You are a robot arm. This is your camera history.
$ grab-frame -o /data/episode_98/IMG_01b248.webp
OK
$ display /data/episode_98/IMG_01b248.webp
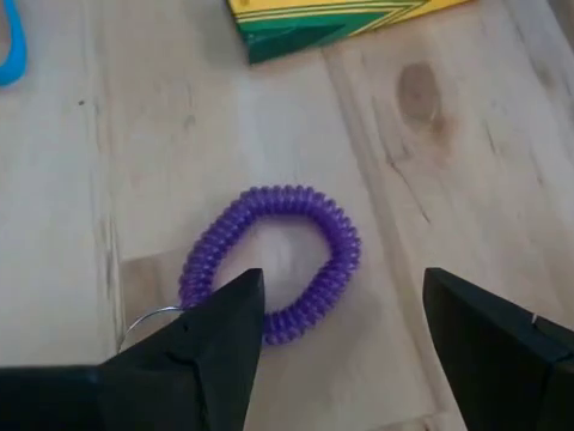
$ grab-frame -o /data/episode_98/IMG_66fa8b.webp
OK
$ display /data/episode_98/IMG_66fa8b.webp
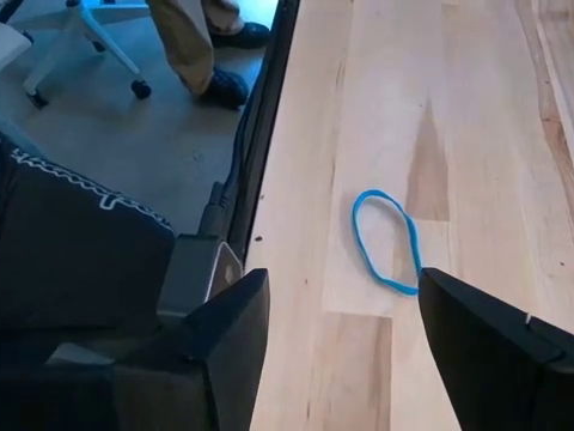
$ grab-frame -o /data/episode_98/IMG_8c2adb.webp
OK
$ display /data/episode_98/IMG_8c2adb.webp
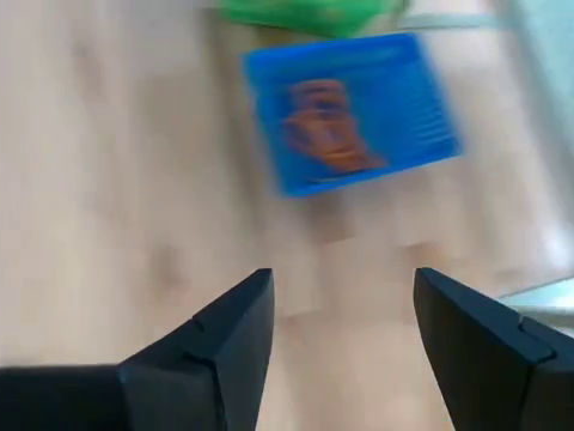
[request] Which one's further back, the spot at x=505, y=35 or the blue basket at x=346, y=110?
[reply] The spot at x=505, y=35.
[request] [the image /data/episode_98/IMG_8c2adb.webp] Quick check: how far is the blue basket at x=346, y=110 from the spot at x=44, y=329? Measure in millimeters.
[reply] 291 millimetres.
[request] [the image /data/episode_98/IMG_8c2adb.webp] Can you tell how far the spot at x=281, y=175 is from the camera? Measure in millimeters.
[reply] 327 millimetres.
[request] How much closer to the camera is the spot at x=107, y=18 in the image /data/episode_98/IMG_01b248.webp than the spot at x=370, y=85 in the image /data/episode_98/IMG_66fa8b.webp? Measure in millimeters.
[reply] 169 millimetres.
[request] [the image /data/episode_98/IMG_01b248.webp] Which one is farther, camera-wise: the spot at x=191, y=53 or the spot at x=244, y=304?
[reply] The spot at x=191, y=53.
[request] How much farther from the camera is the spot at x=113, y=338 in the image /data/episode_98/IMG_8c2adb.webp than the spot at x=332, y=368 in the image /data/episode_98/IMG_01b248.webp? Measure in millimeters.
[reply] 167 millimetres.
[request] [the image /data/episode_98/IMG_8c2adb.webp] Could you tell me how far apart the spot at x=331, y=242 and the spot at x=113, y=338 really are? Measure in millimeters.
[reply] 180 millimetres.
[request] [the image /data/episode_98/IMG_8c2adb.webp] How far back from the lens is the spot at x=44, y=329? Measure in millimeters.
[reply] 271 millimetres.
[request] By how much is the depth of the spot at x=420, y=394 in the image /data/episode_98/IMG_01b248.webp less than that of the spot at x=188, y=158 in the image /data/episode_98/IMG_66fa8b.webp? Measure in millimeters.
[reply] 1234 millimetres.
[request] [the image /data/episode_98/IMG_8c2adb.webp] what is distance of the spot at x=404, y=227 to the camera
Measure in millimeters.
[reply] 353 millimetres.
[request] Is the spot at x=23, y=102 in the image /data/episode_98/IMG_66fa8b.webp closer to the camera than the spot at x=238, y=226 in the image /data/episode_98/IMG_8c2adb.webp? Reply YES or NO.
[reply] NO.
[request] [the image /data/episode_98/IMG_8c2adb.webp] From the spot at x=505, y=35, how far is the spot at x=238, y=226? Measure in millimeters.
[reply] 388 millimetres.
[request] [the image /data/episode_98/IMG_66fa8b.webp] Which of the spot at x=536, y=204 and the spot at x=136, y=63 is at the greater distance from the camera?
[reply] The spot at x=136, y=63.
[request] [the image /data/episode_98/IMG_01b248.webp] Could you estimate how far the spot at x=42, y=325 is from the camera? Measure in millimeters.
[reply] 121 millimetres.
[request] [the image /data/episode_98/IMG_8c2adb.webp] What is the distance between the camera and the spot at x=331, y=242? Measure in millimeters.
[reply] 333 millimetres.
